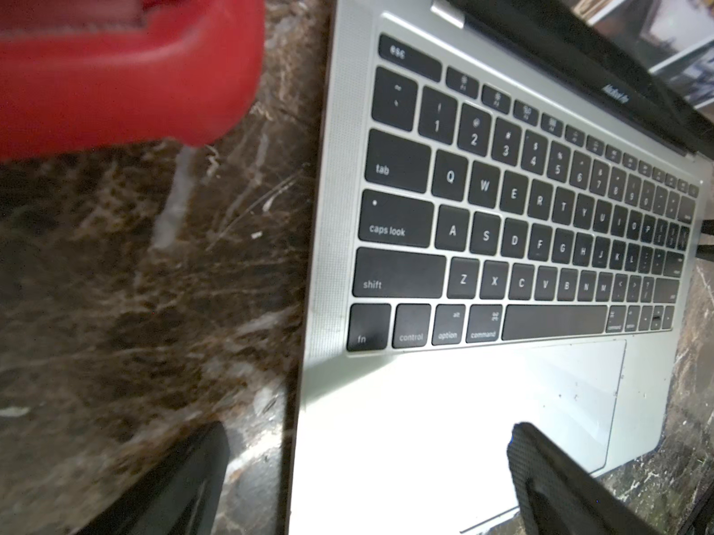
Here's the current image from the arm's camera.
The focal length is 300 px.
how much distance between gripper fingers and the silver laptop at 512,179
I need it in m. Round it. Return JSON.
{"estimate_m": 0.11}

